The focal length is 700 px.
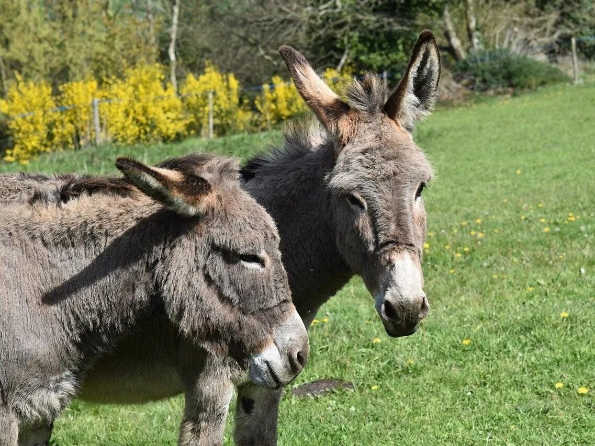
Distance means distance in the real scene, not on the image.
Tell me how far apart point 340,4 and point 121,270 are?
29372mm

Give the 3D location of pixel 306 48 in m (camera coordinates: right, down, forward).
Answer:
(0.42, -8.16, 32.59)

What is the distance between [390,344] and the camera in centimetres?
592

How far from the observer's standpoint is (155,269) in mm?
3190

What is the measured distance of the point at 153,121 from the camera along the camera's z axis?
72.4 ft

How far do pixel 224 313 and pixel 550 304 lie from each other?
13.6ft

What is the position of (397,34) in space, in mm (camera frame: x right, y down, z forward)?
(4383, -8240, 30302)

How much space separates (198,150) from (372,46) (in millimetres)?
27763

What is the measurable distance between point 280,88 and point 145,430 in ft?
68.4

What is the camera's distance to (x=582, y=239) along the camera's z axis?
27.2 feet

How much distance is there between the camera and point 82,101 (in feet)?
69.2

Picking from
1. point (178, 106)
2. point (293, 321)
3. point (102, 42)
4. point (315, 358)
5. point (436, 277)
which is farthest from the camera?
point (102, 42)

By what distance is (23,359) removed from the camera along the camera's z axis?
3.03 meters

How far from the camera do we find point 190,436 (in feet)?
11.7

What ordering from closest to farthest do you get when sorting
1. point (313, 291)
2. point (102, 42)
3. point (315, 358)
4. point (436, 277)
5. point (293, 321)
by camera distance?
point (293, 321)
point (313, 291)
point (315, 358)
point (436, 277)
point (102, 42)

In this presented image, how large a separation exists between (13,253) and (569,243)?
6.73 metres

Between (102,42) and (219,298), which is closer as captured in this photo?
(219,298)

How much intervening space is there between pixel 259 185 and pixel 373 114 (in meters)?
0.81

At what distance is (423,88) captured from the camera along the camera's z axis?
417 cm

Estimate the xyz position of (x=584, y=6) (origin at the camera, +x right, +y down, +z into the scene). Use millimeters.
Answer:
(14929, -11259, 35929)

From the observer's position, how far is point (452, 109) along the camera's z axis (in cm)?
2791

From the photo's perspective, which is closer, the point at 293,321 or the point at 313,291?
the point at 293,321

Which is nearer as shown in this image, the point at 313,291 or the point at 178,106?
the point at 313,291
